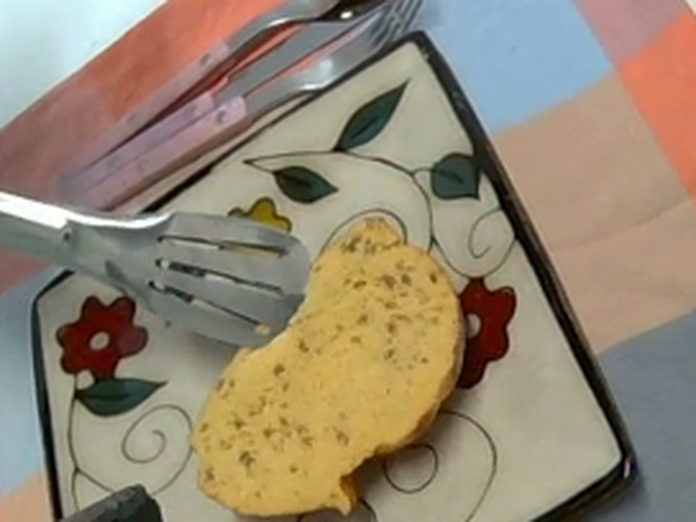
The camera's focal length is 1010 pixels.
### Must the flowered square plate at (528,446) go left or right to be in the horizontal centre of the picture?
Left.

### Would a person carrying the flowered square plate at (528,446) over to the bread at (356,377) have to move it toward the right or the left side of the photo?
Left.

